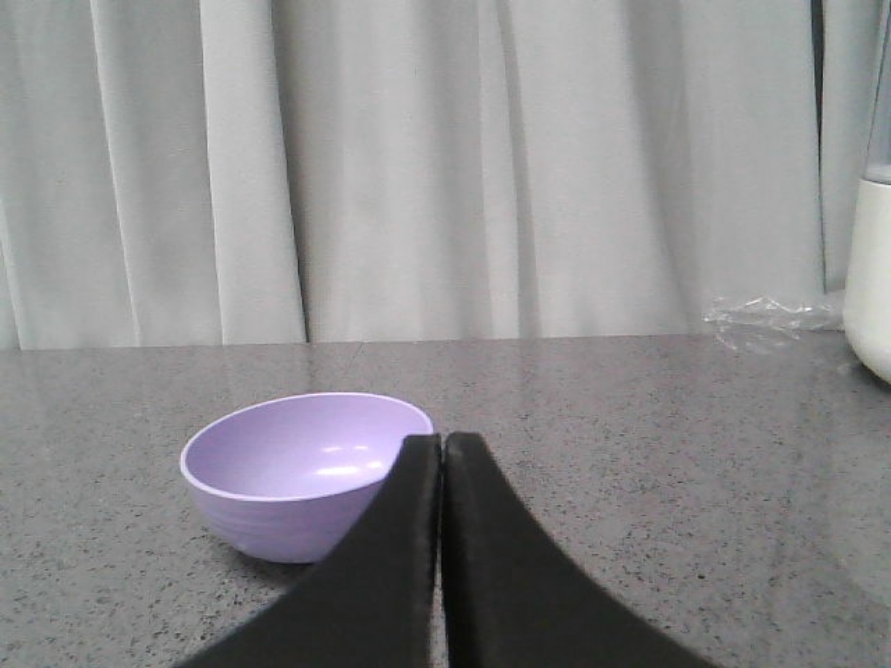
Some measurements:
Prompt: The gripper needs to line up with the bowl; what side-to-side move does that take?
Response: left by 9.4 cm

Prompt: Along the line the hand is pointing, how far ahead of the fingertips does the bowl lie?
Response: around 25.3 cm

